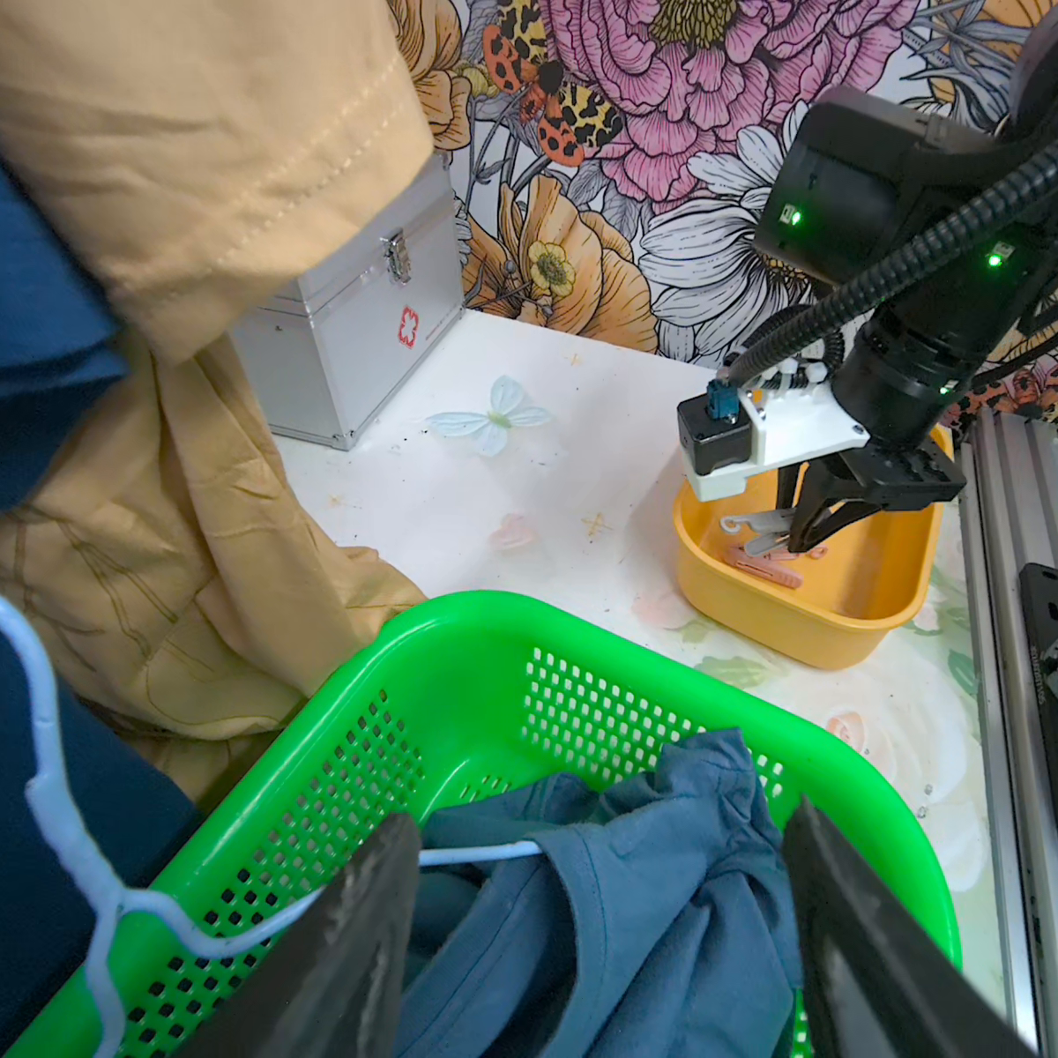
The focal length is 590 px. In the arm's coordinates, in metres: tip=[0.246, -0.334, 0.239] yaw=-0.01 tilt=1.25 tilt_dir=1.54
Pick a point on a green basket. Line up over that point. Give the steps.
Green basket: pixel (489, 696)
Spot straight below the gripper: (585, 999)
Offset right in the picture ≈ -0.054 m
Offset up in the picture ≈ 0.129 m
Picture right, in the arm's axes = (cos(yaw), sin(yaw)) = (cos(-0.01), sin(-0.01)) = (1.000, -0.010)
Picture up, in the arm's axes = (-sin(yaw), cos(yaw)) = (0.010, 1.000)
Move = offset right * picture right + offset up * picture up = -0.054 * (1.000, -0.010) + 0.129 * (0.010, 1.000) = (-0.053, 0.130) m
Target = tip + move = (0.246, -0.334) + (-0.053, 0.130) = (0.193, -0.204) m
Distance to move = sqrt((-0.053)^2 + 0.130^2) = 0.140 m
Lined up to begin with (within 0.02 m)? 0.140 >= 0.02, so no
